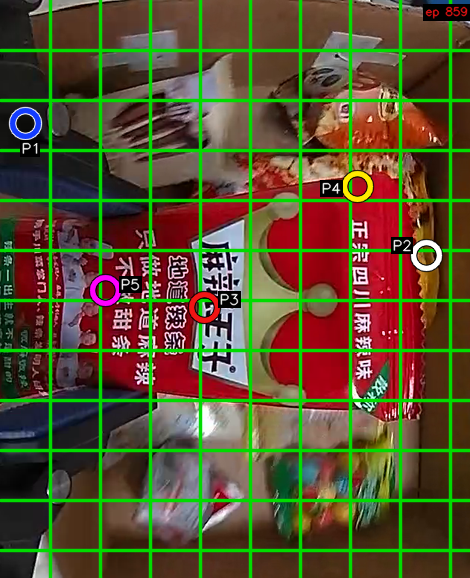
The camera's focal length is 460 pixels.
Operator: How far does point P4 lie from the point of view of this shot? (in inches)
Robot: around 3.9 inches
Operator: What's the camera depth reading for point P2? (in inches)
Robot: around 10.7 inches
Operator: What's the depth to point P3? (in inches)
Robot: around 4.1 inches
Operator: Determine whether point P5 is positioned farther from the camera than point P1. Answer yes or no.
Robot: yes
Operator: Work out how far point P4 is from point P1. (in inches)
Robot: around 2.8 inches
